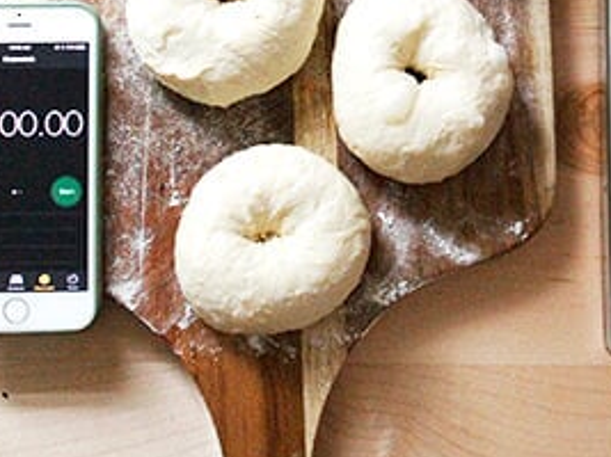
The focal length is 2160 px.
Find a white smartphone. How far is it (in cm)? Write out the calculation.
Location: (19, 170)
Edges: (14, 332), (24, 5)
Size in pixels = sqrt((24 - 14)**2 + (332 - 5)**2) = 327 px
Real size ~ 14.2 cm
Depth = focal length * real size / size in pixels = 2160 * 14.2 / 327 = 93.8 cm
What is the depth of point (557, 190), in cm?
96.7
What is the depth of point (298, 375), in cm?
93.0
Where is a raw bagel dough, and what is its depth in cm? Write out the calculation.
Location: (271, 241)
Edges: (188, 302), (351, 183)
Size in pixels = sqrt((351 - 188)**2 + (302 - 183)**2) = 202 px
Real size ~ 8.6 cm
Depth = focal length * real size / size in pixels = 2160 * 8.6 / 202 = 92.0 cm
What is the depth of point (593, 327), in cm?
95.6
